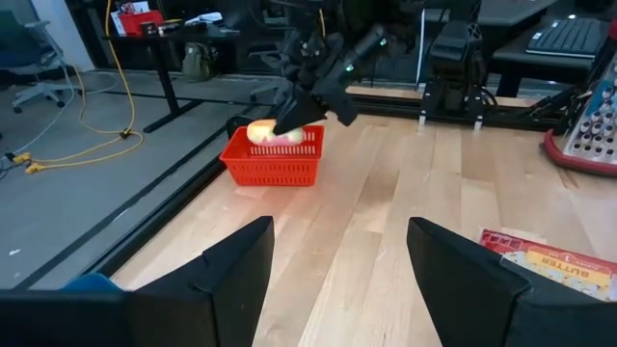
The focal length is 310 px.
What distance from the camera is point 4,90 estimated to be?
3.686m

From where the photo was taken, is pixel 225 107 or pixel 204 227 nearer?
pixel 204 227

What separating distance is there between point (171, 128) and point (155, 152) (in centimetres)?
43.7

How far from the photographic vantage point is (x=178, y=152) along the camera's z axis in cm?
237.3

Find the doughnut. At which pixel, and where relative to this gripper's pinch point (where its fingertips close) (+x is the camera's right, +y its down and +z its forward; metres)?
[260,133], offset (-0.085, -0.084, 0.354)

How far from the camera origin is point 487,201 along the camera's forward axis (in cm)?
43.8

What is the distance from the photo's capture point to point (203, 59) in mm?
3623

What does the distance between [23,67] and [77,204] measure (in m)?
2.747

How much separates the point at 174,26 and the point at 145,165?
42.21 inches

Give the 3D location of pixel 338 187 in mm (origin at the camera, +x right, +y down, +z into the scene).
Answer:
(43, 16, 487)

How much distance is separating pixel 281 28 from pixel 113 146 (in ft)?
5.479

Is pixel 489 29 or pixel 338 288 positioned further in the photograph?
pixel 489 29

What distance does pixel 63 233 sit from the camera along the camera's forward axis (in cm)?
169.1

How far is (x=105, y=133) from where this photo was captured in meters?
2.765

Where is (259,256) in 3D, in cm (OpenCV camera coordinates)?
(-1.4, 2.2, 8.6)

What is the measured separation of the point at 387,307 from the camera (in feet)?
1.030

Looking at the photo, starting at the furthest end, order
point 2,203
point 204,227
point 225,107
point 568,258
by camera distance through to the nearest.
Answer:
point 225,107 → point 2,203 → point 204,227 → point 568,258

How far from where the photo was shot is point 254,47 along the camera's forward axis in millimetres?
3093
